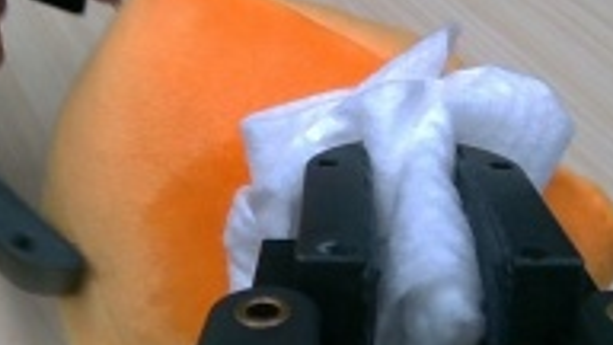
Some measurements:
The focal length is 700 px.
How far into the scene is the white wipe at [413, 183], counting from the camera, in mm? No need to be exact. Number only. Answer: 90
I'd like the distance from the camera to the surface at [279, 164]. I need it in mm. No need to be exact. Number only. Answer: 99
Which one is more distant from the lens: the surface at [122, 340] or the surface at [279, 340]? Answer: surface at [122, 340]
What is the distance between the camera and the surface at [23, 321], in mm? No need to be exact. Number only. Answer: 233
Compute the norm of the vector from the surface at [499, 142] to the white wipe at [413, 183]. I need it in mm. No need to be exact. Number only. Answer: 30
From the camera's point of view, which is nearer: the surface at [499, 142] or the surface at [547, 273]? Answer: surface at [547, 273]
